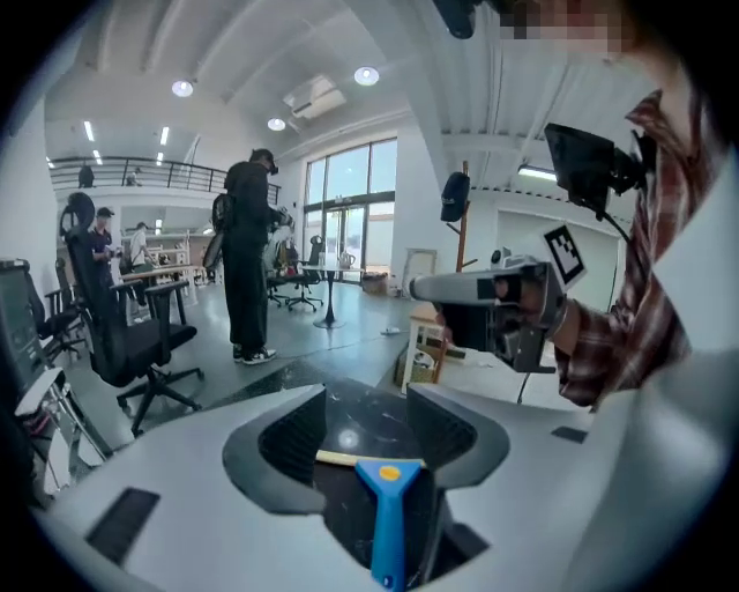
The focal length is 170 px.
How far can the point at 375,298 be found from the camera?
3.804 metres

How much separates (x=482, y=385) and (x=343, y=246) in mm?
4992

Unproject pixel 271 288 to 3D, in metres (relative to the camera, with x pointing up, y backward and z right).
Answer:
(0.169, -2.910, -1.748)

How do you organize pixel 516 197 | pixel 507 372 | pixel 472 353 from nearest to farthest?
pixel 507 372 < pixel 472 353 < pixel 516 197

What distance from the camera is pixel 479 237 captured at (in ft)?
11.094

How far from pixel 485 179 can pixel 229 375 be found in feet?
15.103

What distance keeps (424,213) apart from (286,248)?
14.472 ft

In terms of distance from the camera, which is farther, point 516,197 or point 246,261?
point 516,197

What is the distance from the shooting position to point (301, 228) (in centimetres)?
574.2

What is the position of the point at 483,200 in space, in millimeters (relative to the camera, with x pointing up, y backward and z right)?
(2173, -3181, 2555)

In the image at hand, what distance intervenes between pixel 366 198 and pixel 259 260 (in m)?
4.471

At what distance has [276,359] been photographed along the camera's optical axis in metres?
1.346

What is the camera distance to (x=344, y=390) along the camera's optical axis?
0.369m

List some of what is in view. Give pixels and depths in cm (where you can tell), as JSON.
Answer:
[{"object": "blue handle", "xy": [386, 520]}, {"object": "blade", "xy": [344, 459], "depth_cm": 20.1}]

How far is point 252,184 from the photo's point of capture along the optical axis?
0.923 m

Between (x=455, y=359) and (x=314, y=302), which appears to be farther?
(x=314, y=302)

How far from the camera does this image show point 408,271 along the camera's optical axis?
13.781 feet

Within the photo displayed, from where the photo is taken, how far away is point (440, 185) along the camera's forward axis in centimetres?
279.9
